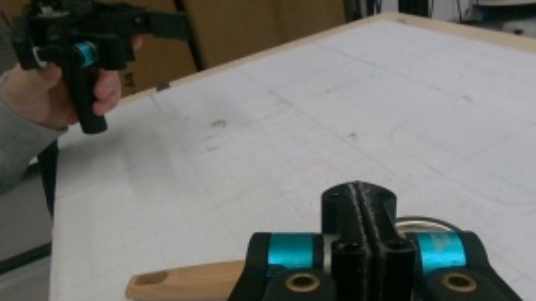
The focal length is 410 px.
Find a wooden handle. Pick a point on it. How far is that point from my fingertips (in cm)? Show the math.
Where the fingertips would meet: pixel (344, 233), depth ~ 11.2 cm
Wooden handle: pixel (201, 281), depth ~ 22.9 cm
Ahead = object depth - fingertip depth = 22.9 - 11.2 = 11.7 cm
Right of the fingertips ~ -7.1 cm
Down from the fingertips ~ 3.6 cm
Distance = sqrt(ahead**2 + right**2 + down**2) = sqrt(11.7**2 + (-7.1)**2 + 3.6**2) = 14.2 cm
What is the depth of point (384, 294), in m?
0.076
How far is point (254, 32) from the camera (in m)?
1.945
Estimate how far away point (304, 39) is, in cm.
69.3
